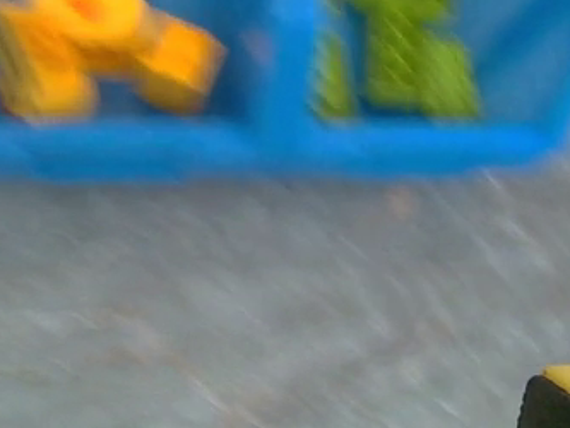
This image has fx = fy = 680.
Q: Given 600 mm, is point 77,88 nearer the camera than that? Reply YES or NO.
A: YES.
Q: Between point 317,267 and point 512,83, what's the distance? Use mm. A rough figure will do.
A: ~150 mm.
Q: What is the distance between the camera and point 184,281? Use mm. A rough figure will do.
A: ~337 mm.
Q: Find the distance between point 310,322 and the camera. Use mm. A rough figure will do.
A: ~347 mm.
Q: how far apart point 243,65 and point 77,88
Use mm. A rough figure will do.
A: ~81 mm.
Q: How far off is point 512,83 from whoever took this picture? Use mm. A rough figure will do.
A: ~376 mm.
